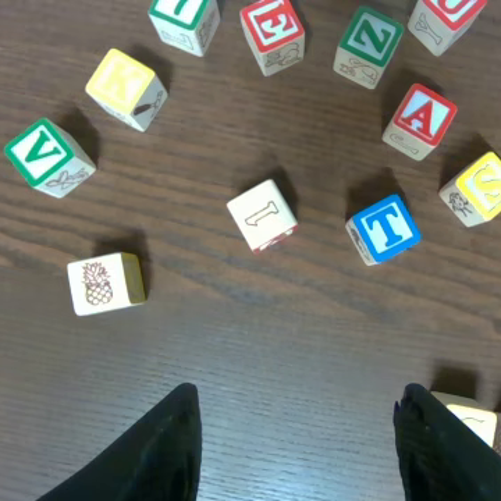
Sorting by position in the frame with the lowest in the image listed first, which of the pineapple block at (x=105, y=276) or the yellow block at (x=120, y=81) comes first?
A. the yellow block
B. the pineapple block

B

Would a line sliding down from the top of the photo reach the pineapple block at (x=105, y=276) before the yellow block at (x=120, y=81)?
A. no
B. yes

A

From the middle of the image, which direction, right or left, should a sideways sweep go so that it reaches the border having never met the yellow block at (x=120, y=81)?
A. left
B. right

B

